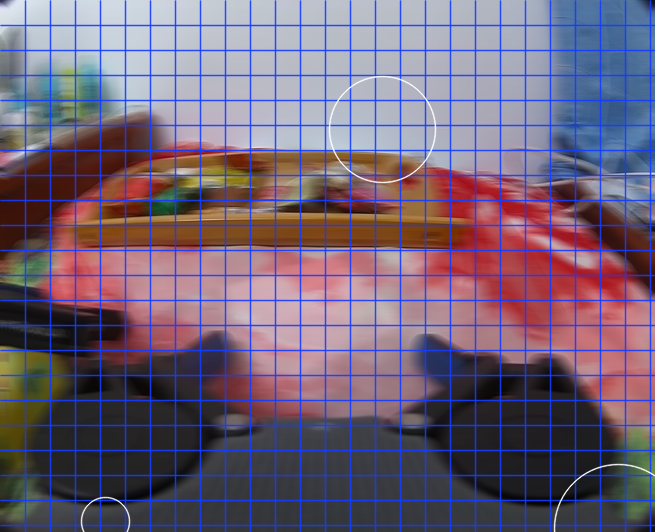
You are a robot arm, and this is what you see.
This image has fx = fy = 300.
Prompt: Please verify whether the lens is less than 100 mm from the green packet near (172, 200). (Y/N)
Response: N

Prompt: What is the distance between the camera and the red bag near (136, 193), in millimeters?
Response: ~260 mm

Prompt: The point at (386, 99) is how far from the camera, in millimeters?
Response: ~546 mm

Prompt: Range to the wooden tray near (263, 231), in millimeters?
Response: ~233 mm

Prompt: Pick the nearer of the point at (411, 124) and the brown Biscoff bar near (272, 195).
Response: the brown Biscoff bar near (272, 195)

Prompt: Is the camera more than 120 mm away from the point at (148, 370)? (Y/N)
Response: N

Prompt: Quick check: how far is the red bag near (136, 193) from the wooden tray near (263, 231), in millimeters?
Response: ~149 mm

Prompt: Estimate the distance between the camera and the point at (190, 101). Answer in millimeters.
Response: ~602 mm

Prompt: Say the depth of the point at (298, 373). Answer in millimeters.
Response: ~145 mm

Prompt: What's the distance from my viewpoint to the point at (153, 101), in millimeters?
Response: ~607 mm

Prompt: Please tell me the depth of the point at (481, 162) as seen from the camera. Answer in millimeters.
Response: ~570 mm

